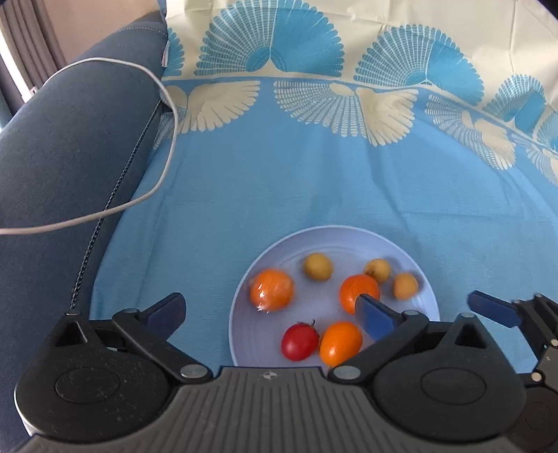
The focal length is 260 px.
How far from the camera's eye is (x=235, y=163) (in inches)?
12.66

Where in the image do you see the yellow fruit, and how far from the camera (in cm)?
(405, 285), 21.6 cm

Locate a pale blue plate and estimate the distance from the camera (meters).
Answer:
(349, 237), 0.250 meters

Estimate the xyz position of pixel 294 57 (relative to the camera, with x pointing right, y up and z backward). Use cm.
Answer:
(2.9, 29.2, -38.3)

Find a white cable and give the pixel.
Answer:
(137, 200)

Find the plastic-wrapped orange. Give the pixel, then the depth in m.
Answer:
[271,289], 0.212 m

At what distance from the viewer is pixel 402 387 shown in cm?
5.0

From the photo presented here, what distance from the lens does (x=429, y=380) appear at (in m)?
0.05

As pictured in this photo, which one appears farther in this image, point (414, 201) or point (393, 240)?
point (414, 201)

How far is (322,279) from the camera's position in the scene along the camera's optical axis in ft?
0.78

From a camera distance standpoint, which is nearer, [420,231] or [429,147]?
[420,231]

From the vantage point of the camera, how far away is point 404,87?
0.38 metres

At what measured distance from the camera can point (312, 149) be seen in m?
0.33

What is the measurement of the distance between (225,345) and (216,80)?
41.0 centimetres

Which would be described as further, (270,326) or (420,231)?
(420,231)

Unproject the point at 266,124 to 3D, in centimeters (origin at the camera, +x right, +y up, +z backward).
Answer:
(-1.7, 15.0, -36.4)

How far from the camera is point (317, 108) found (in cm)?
37.4

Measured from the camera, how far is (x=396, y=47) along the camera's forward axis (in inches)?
13.84

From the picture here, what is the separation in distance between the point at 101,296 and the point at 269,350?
180mm

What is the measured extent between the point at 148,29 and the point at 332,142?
0.39m

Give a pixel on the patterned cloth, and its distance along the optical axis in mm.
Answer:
(349, 103), 374 mm

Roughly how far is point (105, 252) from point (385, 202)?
32.7 centimetres
